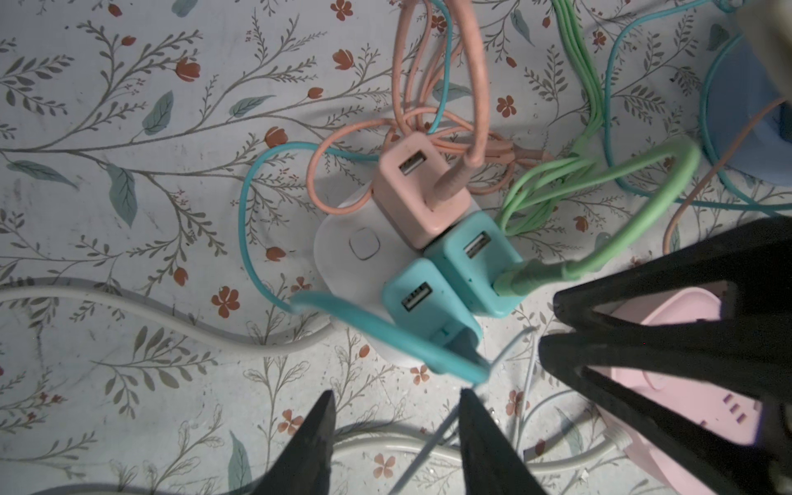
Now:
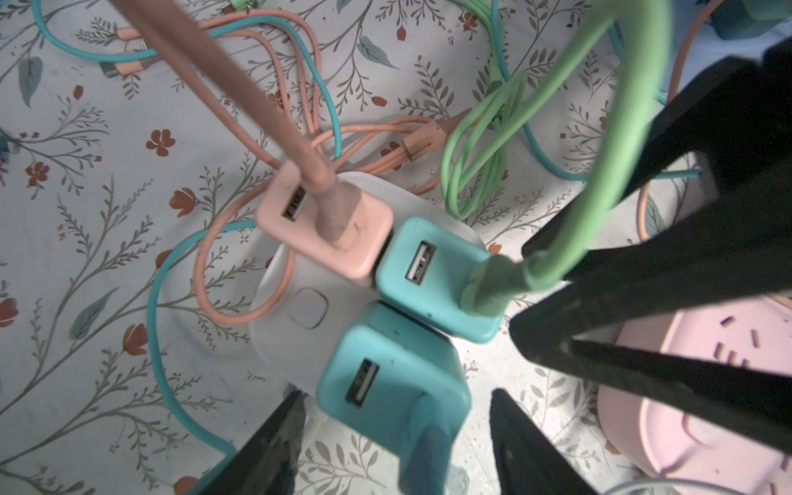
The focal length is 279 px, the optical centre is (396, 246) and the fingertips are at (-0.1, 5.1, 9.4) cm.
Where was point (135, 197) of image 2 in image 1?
[310, 39]
